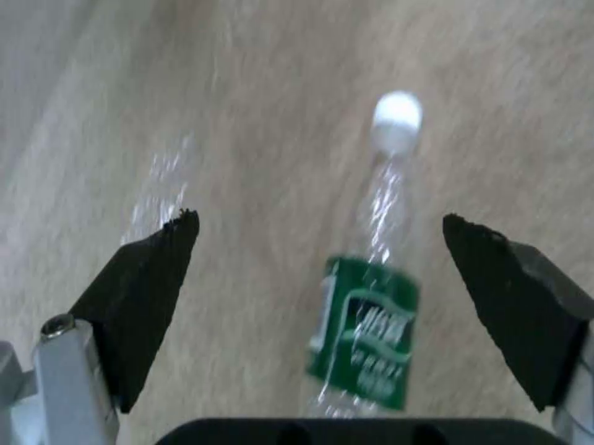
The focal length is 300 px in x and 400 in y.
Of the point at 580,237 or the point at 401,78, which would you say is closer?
the point at 580,237

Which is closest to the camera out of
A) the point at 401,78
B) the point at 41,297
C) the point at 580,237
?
the point at 580,237

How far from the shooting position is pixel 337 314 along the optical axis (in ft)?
0.507

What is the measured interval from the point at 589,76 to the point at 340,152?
18.7 cm

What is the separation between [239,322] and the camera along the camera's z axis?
25.3 centimetres

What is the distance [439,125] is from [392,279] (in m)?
0.136

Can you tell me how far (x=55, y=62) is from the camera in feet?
1.180

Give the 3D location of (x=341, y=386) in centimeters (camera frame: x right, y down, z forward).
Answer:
(2.2, 6.0, 14.8)

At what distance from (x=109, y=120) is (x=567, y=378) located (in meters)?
0.384

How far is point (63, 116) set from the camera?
342 mm

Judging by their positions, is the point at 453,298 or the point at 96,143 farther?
the point at 96,143

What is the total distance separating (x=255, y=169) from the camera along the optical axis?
0.273m

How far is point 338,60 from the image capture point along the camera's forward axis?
0.272 m

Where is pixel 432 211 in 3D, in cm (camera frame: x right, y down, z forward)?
(10.5, -0.7, 23.2)

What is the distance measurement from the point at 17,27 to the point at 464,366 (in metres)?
0.579

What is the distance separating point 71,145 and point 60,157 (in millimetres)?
17

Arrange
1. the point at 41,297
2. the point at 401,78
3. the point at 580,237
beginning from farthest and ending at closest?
1. the point at 41,297
2. the point at 401,78
3. the point at 580,237

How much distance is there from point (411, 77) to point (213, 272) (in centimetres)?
21.3

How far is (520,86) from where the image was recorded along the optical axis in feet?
0.764

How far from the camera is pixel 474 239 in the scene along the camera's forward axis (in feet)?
0.341

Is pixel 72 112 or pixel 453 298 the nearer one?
pixel 453 298

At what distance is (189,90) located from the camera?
1.000ft

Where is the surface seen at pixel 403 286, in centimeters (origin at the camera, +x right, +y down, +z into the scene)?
(5.6, 2.5, 15.8)
